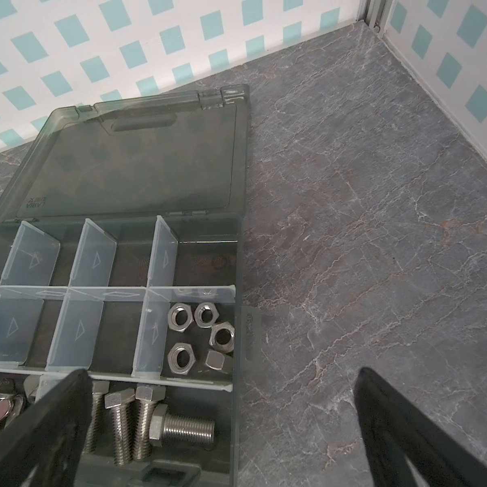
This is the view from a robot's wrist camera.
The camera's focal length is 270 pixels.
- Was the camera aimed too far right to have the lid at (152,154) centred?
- yes
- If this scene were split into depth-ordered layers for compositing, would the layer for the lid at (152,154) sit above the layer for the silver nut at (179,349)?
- no
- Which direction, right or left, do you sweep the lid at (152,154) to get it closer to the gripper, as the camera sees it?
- right
